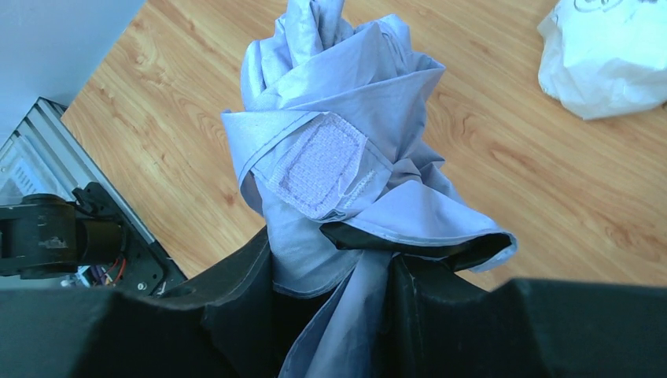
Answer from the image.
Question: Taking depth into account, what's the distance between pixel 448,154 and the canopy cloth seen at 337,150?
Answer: I get 0.300 m.

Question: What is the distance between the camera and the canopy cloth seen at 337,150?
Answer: The canopy cloth seen at 337,150 sits about 0.096 m away.

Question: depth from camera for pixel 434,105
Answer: Somewhere near 0.378 m.

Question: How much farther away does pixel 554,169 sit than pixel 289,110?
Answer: Around 0.240 m deeper.

